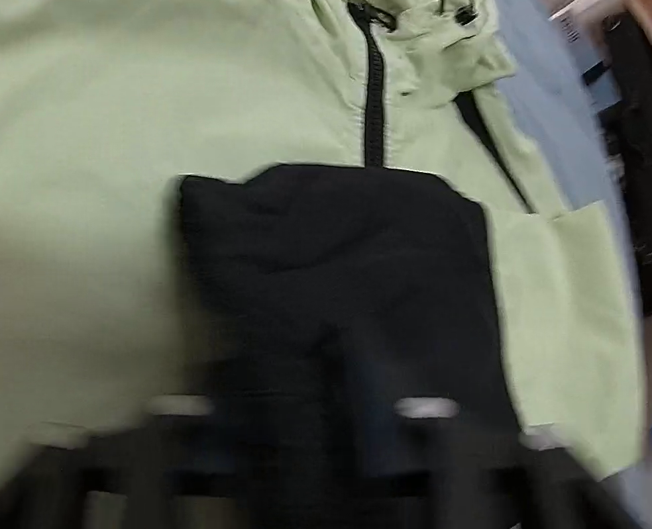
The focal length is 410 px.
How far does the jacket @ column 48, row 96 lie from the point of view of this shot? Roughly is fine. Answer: Somewhere near 9 cm.
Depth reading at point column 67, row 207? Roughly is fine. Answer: Somewhere near 9 cm.
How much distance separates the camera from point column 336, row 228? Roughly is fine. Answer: Approximately 15 cm.
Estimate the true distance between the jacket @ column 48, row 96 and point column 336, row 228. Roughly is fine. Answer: The distance is about 11 cm.
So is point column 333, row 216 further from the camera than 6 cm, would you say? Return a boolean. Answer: true
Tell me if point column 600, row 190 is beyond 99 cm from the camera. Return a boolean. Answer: false
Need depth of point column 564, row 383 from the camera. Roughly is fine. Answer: The camera is 24 cm from point column 564, row 383.
